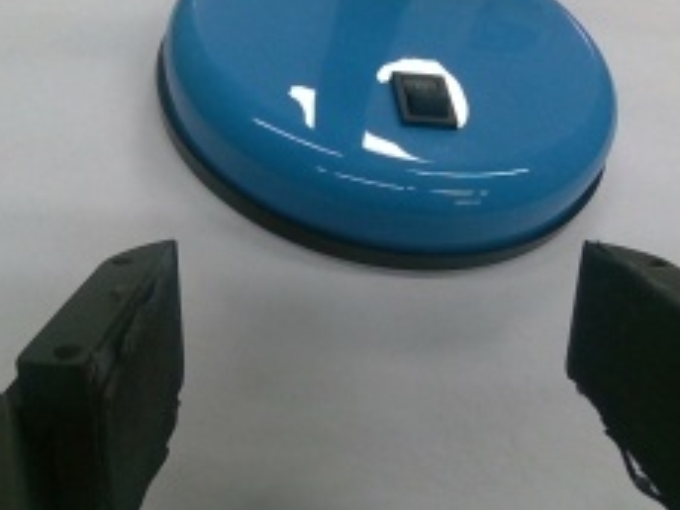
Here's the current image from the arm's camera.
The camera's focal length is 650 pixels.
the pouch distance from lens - Not visible.
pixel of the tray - Tray not visible.
small black switch (x, y) - (423, 96)
the surface at (209, 57) distance from the surface at (277, 244) - 54 mm.
the surface at (666, 434) observed depth - 82 mm.
